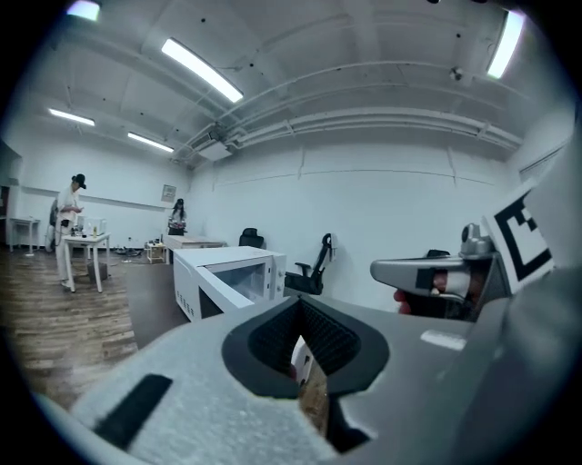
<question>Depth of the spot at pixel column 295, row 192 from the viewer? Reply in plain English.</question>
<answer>It's about 232 centimeters away.</answer>
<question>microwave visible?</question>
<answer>yep</answer>
